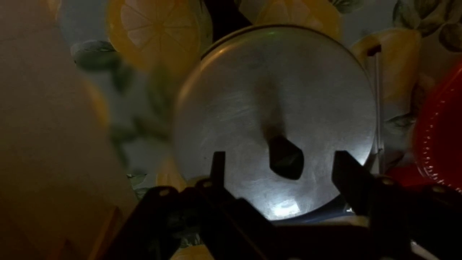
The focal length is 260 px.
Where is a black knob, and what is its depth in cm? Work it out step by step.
Pixel: (287, 158)
Opposite edges: (269, 158), (303, 156)
Apparent size = sqrt((303 - 269)^2 + (158 - 156)^2) = 34 px
Physical size ≈ 2.2 cm
Depth = focal length * physical size / apparent size = 260 * 2.2 / 34 = 16.8 cm
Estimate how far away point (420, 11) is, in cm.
22.9
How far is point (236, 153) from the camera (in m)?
0.196
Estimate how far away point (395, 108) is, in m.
0.264
